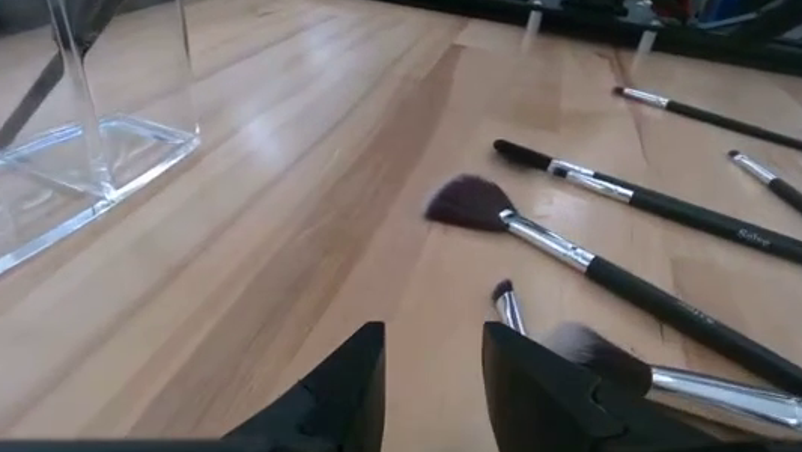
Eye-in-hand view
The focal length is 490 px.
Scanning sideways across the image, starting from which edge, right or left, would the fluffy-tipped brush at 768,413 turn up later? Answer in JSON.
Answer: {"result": "left"}
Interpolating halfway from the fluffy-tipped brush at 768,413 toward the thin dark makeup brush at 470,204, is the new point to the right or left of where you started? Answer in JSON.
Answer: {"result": "left"}
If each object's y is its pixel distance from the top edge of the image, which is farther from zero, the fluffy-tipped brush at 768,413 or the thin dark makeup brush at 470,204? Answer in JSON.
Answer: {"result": "the fluffy-tipped brush"}
